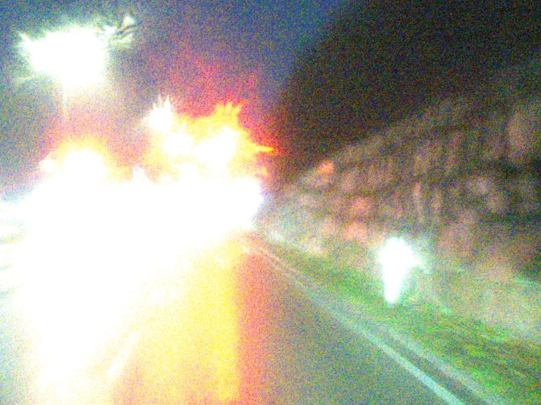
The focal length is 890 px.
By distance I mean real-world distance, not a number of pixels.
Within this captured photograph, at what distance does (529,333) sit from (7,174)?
22296 mm

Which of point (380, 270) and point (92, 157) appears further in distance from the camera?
point (92, 157)

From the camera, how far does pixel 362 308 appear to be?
14031 millimetres

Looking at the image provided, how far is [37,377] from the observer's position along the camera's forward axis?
8076mm

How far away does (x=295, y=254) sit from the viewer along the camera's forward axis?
28765 mm

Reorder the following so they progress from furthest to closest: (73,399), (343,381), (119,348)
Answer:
(119,348), (343,381), (73,399)

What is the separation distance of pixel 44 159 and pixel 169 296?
14.6 meters

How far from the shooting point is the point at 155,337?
10.7 metres

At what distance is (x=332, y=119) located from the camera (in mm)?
51992

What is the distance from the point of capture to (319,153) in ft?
174

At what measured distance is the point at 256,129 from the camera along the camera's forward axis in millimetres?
68920

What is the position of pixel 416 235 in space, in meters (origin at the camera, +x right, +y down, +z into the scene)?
(2.34, 0.51, 14.29)

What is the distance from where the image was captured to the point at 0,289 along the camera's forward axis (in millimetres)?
28301

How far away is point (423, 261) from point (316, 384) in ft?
21.6

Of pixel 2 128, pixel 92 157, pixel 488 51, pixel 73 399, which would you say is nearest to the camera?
pixel 73 399

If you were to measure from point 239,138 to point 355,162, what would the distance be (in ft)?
154

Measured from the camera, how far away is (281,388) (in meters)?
7.86

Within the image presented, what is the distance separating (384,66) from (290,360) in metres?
23.6

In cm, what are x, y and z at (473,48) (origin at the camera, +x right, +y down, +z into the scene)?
(663, -481, 2933)

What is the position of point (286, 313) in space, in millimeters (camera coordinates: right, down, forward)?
(243, 1596, 13373)

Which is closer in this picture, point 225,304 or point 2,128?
point 225,304

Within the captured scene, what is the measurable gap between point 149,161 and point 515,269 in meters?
69.4

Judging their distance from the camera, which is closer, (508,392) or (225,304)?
(508,392)
